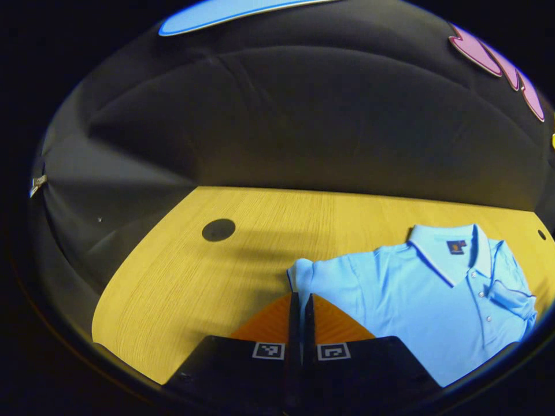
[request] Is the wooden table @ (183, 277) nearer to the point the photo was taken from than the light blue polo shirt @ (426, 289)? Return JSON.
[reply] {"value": false}
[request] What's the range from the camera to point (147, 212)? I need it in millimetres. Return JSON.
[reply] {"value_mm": 338}
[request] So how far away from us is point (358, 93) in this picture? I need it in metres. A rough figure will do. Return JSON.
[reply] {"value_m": 0.16}
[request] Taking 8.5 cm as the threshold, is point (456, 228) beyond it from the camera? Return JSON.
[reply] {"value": true}
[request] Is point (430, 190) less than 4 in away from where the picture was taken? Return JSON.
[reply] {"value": false}
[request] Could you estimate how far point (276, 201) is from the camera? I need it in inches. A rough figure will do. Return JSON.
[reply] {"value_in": 12}
